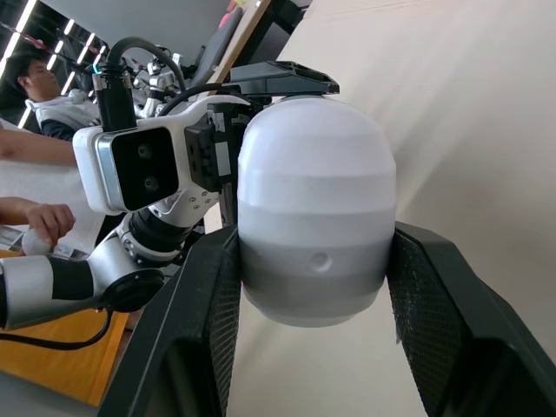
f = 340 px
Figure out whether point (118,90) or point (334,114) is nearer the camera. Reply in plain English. Of point (334,114) and point (118,90), the one in front from the camera's view is point (334,114).
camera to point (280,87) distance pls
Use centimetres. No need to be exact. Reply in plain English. Measured from the camera, point (280,87) is 15 centimeters away.
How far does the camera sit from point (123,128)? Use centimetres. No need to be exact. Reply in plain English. The z-distance from the camera to point (123,128) is 18 centimeters.
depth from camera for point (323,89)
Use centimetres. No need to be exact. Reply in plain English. The distance from the camera to point (323,89) is 14 centimeters.
